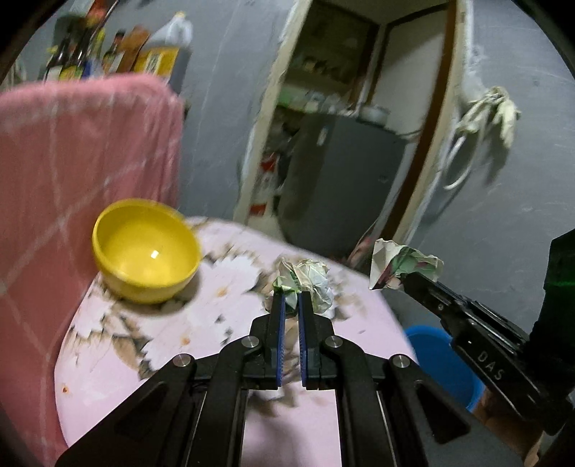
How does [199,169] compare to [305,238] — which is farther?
[305,238]

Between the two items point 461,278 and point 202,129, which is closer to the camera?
point 202,129

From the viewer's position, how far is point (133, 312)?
0.191 metres

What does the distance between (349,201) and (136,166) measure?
3.543 ft

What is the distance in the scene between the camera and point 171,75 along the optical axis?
0.336 m

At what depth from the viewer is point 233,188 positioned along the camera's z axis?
0.671 metres

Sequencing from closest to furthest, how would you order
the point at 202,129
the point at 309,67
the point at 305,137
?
the point at 202,129 → the point at 305,137 → the point at 309,67

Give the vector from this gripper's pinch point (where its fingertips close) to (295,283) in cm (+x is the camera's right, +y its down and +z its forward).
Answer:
(0.4, -1.0, 0.2)

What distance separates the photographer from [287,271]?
0.149 metres

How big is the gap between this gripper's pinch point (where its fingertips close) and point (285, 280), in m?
0.012

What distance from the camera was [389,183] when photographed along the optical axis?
1.179 metres

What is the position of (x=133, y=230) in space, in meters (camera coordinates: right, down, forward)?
(-0.212, -0.016, 0.248)

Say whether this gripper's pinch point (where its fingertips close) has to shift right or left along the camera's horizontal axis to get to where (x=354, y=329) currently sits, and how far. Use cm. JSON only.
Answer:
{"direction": "right", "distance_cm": 9.6}

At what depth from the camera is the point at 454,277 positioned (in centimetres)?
71.9

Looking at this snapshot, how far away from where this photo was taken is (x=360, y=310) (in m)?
0.325

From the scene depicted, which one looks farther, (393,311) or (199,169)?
(393,311)

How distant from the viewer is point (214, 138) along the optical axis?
0.571 meters

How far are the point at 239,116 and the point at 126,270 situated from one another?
0.523m

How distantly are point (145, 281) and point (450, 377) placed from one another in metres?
0.692

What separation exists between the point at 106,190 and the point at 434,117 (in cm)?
111.4

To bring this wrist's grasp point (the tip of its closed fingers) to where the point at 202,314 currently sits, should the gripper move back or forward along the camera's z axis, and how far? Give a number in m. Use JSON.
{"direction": "forward", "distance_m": 0.111}

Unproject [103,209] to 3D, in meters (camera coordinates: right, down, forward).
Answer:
(-0.244, -0.043, 0.212)

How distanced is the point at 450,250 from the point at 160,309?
1.000 meters

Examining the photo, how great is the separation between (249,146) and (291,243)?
78.6 centimetres

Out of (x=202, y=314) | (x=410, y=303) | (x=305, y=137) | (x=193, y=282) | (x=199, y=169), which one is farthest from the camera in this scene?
(x=305, y=137)

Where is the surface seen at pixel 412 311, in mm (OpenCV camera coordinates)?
(602, 338, 919)

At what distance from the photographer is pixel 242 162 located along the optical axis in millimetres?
635
